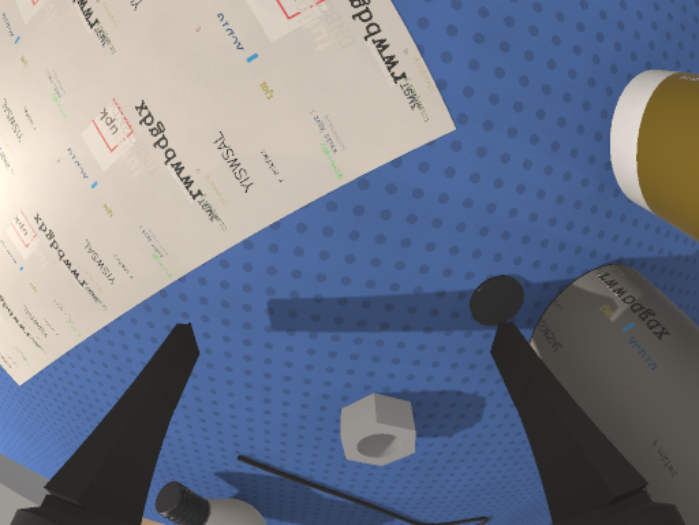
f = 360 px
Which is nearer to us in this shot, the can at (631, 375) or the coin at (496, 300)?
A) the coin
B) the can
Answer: B
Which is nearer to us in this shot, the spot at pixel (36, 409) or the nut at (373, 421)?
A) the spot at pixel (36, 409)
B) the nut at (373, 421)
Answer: B
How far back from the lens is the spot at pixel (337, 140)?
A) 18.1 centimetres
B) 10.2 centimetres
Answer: B
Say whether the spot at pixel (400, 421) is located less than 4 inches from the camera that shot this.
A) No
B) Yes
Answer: A
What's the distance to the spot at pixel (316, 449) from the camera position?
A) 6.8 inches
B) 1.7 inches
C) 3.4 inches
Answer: A
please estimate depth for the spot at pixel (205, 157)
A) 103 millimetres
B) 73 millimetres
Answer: A
